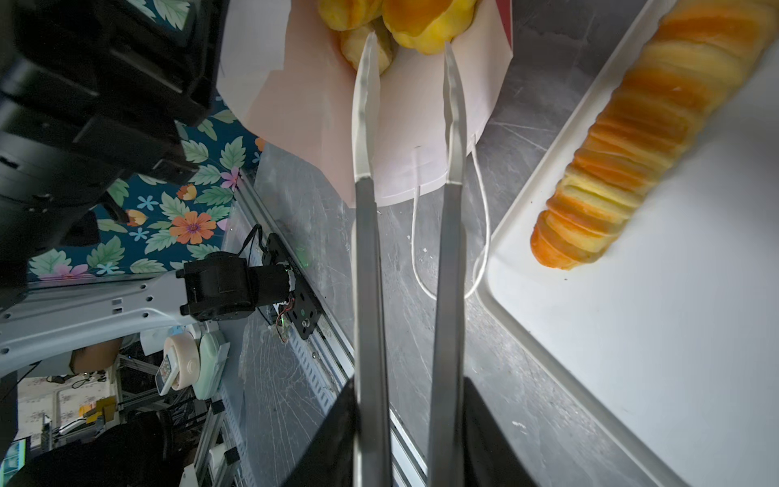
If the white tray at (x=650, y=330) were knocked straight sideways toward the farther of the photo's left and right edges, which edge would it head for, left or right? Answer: Left.
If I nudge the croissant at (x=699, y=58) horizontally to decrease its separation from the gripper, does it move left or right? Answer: Left.
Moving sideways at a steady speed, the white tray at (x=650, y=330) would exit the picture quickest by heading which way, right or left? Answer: Right.
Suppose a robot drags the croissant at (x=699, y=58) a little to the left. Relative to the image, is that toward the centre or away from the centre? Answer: Toward the centre.
